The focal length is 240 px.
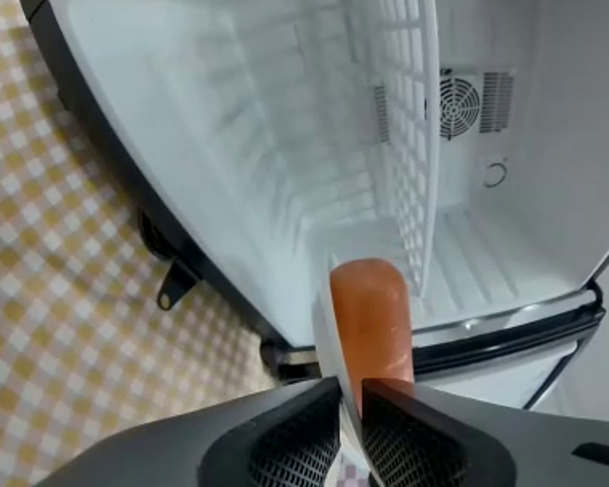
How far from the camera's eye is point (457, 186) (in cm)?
34.6

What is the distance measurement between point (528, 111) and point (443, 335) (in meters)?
0.347

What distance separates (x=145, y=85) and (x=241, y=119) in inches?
5.19

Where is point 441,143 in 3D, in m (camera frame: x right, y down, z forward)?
(0.192, -0.149, 0.302)

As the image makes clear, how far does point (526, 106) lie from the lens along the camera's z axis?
23.6cm

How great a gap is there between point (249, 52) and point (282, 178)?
169 mm

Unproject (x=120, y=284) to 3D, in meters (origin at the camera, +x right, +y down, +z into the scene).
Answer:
(-0.133, 0.027, 0.157)

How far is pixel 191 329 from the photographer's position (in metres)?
0.212

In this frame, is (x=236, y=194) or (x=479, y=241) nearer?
(x=236, y=194)

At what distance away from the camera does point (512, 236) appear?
0.954 feet

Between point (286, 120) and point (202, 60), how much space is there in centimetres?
13.7

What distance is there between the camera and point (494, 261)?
274 millimetres

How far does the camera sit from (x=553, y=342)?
193 mm

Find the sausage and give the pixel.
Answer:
[367,314]

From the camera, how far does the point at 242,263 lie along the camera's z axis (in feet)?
0.710

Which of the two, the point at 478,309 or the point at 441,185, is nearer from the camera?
the point at 478,309

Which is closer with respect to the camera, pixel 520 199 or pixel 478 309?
pixel 478 309

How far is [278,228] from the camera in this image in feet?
1.017
